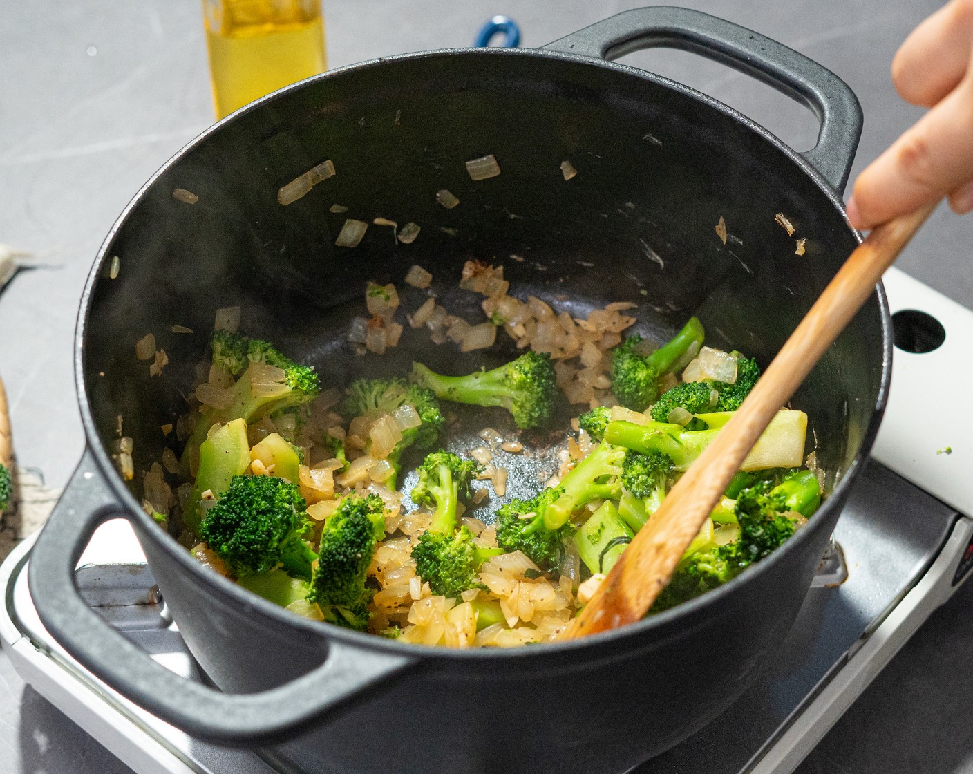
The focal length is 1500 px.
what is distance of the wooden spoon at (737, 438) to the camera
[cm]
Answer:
Around 41.2 cm.
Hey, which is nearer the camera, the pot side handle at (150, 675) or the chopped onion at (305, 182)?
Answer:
Going with the pot side handle.
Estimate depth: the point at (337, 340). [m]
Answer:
Depth: 0.584 m.
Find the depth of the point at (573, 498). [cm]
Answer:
Its depth is about 50.2 cm.
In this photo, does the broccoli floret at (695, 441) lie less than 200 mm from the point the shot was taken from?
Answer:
no
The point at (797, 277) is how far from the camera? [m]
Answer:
Close to 0.508 m.
